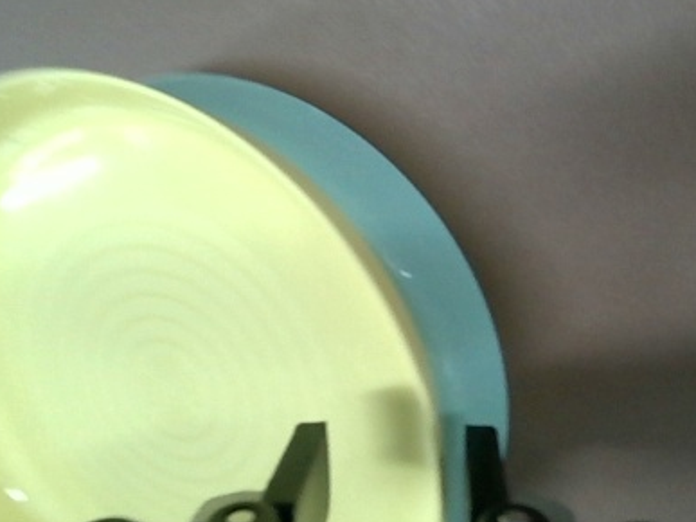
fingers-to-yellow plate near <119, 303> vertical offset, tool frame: Up 2.9 cm
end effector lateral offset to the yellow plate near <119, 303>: Left 8.5 cm
